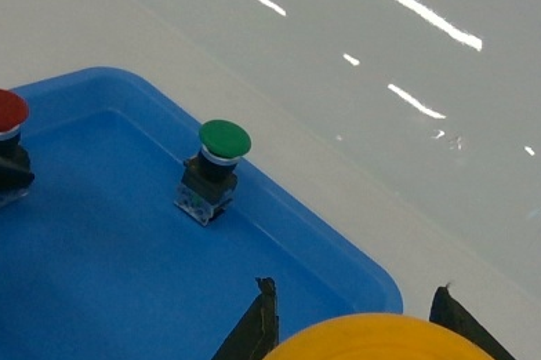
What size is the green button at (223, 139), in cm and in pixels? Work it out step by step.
Real size ≈ 3.4 cm
Endpoints: (200, 139), (249, 139)
Size in pixels = 249 - 200 = 49 px
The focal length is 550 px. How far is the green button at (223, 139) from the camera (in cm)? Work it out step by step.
Depth = focal length * real size / size in pixels = 550 * 3.4 / 49 = 38.2 cm
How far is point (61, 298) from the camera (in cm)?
33.5
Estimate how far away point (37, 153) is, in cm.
41.5
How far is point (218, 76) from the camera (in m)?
0.603
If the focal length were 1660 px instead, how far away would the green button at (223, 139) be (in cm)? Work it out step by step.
Depth = focal length * real size / size in pixels = 1660 * 3.4 / 49 = 115.2 cm
